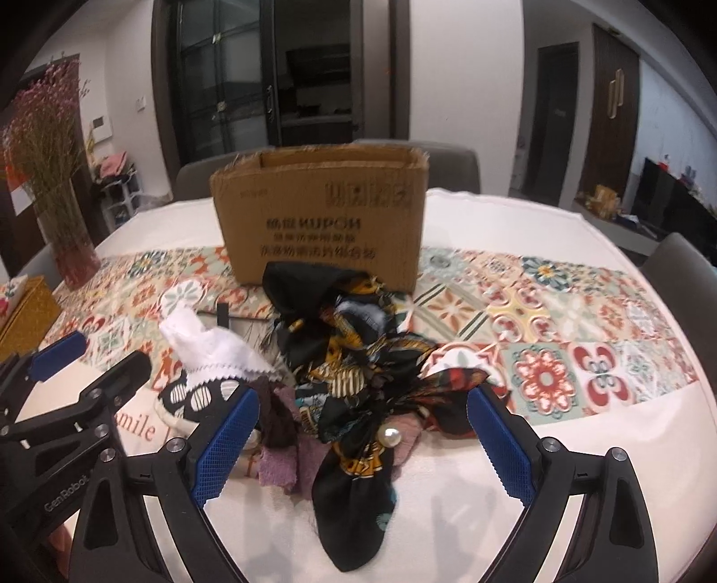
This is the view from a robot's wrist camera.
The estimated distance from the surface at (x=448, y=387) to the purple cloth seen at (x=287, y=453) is 12.5 cm.
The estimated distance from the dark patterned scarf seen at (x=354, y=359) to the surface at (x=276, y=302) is 6.9 cm.
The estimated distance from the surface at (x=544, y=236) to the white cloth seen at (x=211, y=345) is 59.4 cm.
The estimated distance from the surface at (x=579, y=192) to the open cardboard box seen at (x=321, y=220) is 277.5 cm.
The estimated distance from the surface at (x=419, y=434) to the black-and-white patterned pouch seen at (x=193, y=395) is 16.7 cm.
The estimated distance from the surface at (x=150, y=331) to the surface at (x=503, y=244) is 56.6 cm.
